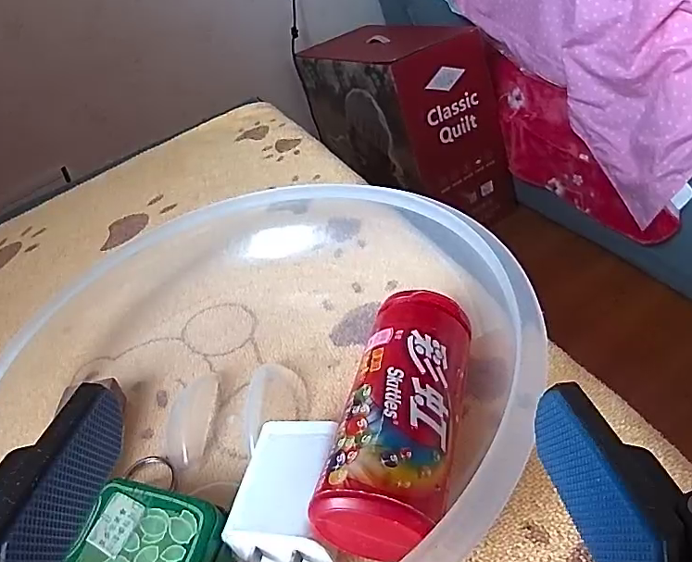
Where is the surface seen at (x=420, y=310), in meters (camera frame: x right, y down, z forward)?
(0.024, 0.010, 0.186)

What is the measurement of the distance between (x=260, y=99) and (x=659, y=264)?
117.7 centimetres

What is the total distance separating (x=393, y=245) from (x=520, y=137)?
1.17 m

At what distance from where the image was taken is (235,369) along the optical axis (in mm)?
232

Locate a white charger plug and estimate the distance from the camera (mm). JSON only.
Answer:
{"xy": [279, 495], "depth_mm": 152}

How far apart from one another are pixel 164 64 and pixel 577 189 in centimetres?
114.6

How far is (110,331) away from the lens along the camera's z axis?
275 millimetres

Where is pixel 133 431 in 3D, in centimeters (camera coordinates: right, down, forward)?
(-8.5, 6.2, 21.6)

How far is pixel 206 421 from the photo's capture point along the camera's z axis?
0.695 ft

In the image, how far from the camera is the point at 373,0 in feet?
5.28

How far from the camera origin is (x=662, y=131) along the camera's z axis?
88.3 cm

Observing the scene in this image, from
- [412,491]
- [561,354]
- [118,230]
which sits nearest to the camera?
[412,491]

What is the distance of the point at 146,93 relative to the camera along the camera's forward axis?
1.49m

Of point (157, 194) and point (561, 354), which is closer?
point (561, 354)

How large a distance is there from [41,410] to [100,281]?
7.0 cm

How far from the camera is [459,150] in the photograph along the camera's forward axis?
1.33 meters

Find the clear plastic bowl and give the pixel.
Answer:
(524,310)

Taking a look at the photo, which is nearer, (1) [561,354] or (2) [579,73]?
(1) [561,354]

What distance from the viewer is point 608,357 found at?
1009 mm

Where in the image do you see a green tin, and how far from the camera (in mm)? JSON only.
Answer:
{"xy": [144, 546], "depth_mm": 148}
